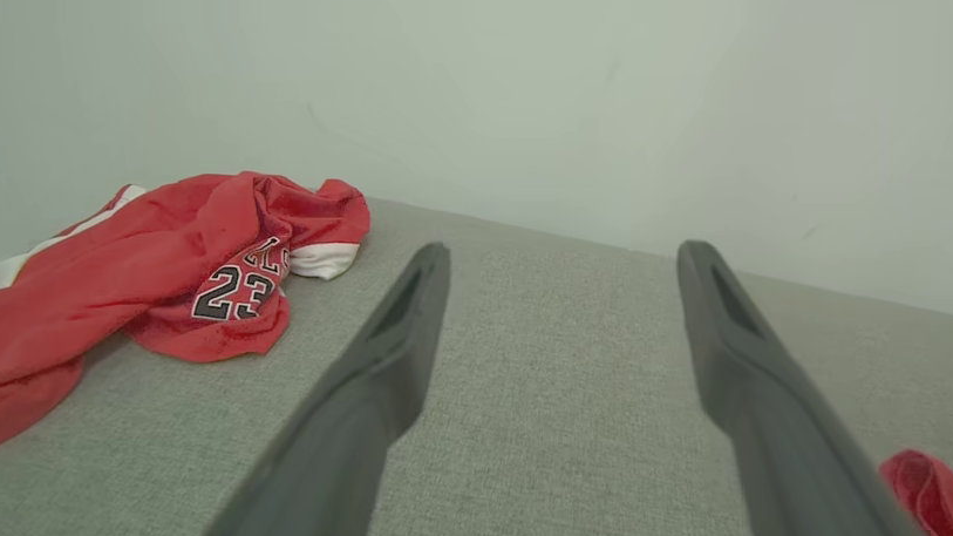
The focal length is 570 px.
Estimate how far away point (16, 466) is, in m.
0.223
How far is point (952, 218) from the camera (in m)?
0.641
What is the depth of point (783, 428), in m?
0.071
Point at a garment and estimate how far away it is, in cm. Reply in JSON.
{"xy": [162, 271], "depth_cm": 30.3}
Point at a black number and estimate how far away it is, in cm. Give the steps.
Position in the image: (213, 310)
Endpoints: (210, 319), (223, 265)
Apparent span = sqrt((223 - 210)^2 + (319 - 265)^2) = 56 px
True span: about 3.1 cm
Depth = focal length * true span / apparent span = 570 * 3.1 / 56 = 31.6 cm
